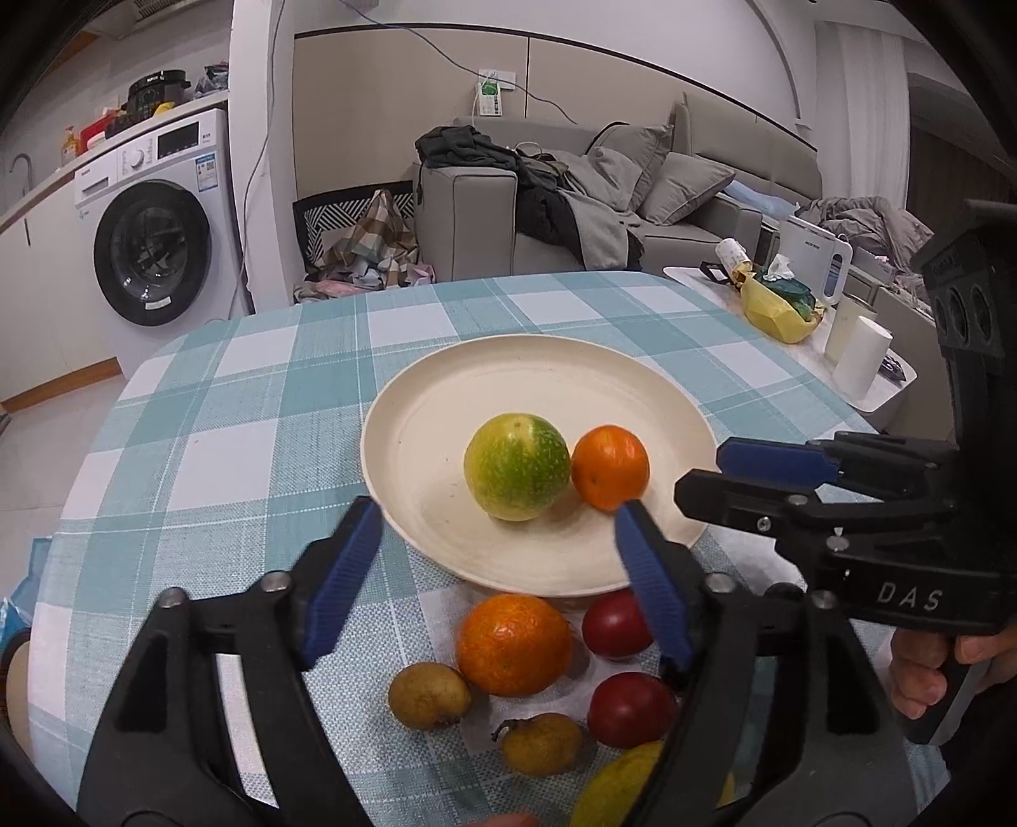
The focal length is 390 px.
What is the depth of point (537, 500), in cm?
16.2
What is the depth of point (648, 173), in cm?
128.0
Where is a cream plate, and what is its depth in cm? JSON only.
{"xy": [445, 395], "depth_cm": 25.6}
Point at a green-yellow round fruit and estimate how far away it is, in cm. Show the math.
Pixel: (517, 468)
Edge pixels: (478, 504), (555, 427)
Size in the image = sqrt((555 - 478)^2 + (504 - 427)^2) = 109 px
Physical size: about 4.7 cm
Depth = focal length * physical size / size in the image = 390 * 4.7 / 109 = 16.8 cm
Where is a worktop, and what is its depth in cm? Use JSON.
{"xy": [191, 408], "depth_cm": 24.4}
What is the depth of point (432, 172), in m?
1.055
